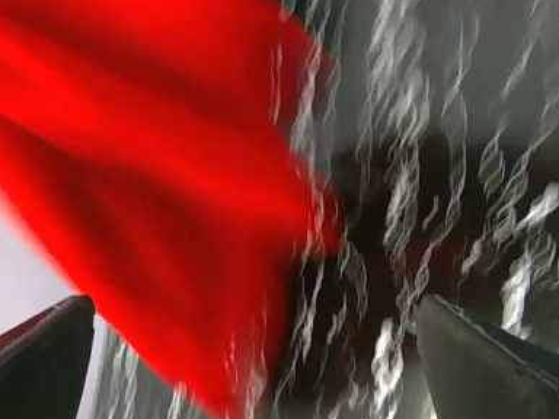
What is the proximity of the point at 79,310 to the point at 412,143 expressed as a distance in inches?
13.13

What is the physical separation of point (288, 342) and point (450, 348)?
374 millimetres

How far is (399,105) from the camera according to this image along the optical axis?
0.446 meters

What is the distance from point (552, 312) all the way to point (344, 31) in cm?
30.9

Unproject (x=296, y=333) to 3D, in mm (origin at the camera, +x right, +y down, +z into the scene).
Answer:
(14, 107, 485)

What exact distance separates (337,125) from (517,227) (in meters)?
0.198

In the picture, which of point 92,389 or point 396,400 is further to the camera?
point 92,389

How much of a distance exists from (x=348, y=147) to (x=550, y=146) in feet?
0.573

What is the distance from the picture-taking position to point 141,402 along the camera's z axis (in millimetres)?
686

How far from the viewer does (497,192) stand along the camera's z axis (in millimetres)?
362

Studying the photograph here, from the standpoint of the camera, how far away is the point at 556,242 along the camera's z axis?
1.067 feet

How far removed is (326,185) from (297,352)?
145 millimetres

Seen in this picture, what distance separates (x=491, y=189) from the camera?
36.7 cm

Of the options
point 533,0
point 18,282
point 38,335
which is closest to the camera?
point 38,335

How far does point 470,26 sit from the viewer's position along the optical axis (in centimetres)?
40.7

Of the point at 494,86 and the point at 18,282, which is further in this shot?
the point at 18,282

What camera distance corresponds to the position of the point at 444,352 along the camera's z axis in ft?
0.426

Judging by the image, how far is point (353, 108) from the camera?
0.488 m

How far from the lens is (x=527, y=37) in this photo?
1.210 ft

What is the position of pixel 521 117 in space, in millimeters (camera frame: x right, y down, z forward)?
(150, -57, 360)

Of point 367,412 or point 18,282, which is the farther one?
point 18,282

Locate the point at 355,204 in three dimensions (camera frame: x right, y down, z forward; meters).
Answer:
(0.061, -0.004, 0.461)

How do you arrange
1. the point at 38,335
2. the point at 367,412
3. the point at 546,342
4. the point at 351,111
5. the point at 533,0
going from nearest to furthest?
1. the point at 38,335
2. the point at 546,342
3. the point at 533,0
4. the point at 367,412
5. the point at 351,111
